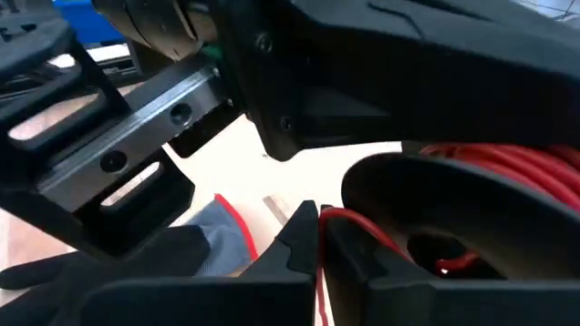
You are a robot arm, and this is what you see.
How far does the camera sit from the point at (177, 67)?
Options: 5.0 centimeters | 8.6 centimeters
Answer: 8.6 centimeters
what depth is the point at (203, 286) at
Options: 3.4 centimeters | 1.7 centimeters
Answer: 3.4 centimeters
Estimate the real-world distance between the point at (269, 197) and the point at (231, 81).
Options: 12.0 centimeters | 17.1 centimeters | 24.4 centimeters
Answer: 24.4 centimeters
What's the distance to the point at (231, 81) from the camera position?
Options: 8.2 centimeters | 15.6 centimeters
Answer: 8.2 centimeters
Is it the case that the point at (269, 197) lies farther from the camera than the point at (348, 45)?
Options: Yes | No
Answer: Yes
